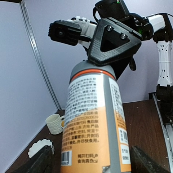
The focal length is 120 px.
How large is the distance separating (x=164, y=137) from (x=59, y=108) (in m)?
0.82

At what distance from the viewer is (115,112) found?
0.276ft

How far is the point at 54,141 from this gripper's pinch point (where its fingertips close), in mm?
578

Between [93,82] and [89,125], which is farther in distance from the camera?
[93,82]

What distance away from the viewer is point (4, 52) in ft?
2.02

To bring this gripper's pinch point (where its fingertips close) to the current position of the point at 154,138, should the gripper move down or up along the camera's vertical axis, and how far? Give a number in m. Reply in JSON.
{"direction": "down", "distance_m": 0.149}

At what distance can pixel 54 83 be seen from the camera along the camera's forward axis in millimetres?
939

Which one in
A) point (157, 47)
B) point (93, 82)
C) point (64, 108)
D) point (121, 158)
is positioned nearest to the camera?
point (121, 158)

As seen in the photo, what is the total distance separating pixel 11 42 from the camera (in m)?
0.67

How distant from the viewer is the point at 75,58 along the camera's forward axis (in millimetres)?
796

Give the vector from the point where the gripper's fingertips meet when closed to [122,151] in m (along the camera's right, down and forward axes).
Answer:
(0.018, -0.015, -0.025)

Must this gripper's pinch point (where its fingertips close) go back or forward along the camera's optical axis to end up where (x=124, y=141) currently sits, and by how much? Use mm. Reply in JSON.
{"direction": "back", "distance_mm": 18}

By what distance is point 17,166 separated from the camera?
17.77 inches

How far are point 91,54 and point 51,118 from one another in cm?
63.4

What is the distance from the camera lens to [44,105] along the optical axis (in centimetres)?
86.9

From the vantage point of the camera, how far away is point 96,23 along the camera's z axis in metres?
0.19

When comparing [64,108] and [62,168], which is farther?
[64,108]

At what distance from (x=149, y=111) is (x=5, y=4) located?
1.16 meters

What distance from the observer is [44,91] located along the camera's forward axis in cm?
89.6

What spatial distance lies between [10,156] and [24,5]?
1.06 meters

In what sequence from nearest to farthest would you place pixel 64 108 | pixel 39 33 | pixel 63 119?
1. pixel 63 119
2. pixel 39 33
3. pixel 64 108

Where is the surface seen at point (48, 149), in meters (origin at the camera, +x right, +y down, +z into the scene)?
(-0.030, 0.048, 0.082)

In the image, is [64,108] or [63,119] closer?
[63,119]

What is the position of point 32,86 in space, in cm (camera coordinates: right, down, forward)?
(-37.8, -0.3, 80.4)

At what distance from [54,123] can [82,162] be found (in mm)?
606

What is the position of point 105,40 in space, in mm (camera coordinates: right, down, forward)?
(26, -62, 155)

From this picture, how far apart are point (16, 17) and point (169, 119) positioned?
1.15m
